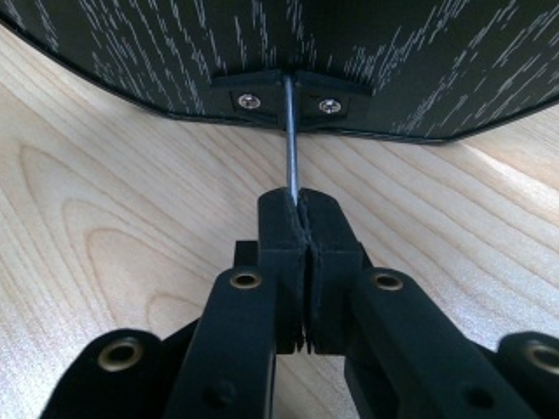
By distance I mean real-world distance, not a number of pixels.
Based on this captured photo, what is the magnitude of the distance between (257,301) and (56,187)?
9.2 centimetres

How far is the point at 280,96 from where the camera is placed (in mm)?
92

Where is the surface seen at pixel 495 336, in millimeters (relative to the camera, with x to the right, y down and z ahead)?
(57, 34, 103)

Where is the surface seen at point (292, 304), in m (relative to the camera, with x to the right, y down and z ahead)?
(0.003, 0.019, 0.077)

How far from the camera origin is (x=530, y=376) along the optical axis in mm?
53

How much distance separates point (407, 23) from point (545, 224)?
81mm

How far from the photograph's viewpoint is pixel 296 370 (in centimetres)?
9.6

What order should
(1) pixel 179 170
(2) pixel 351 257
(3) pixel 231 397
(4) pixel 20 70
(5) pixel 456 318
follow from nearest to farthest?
(3) pixel 231 397 < (2) pixel 351 257 < (5) pixel 456 318 < (1) pixel 179 170 < (4) pixel 20 70

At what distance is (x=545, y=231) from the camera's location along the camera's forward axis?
12.0cm

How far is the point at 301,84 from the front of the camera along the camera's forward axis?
0.283 feet

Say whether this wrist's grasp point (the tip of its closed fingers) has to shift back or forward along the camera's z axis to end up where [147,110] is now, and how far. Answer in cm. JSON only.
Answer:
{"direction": "forward", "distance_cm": 2.6}

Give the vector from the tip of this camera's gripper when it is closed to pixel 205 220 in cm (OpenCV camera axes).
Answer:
(-2.7, -0.3, 0.4)

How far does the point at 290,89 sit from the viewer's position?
0.293 ft

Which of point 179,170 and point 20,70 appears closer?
point 179,170

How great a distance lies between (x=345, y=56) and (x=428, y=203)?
0.06 metres

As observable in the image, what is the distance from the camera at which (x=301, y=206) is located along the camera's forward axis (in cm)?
9.3

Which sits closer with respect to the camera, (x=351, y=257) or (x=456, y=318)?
(x=351, y=257)

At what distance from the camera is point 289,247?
75 millimetres

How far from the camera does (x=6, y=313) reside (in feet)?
0.33

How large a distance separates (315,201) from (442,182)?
5.8 centimetres

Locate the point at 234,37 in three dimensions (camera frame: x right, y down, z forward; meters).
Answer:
(-0.011, -0.042, 0.091)

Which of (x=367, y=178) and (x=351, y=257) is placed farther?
(x=367, y=178)

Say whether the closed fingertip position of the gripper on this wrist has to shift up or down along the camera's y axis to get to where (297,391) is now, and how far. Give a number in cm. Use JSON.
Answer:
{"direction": "down", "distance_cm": 3.9}

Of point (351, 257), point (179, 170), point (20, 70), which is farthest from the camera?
point (20, 70)

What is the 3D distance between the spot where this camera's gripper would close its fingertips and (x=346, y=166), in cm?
3.3

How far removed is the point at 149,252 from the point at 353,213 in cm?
6.3

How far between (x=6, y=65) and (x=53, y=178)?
6.7 centimetres
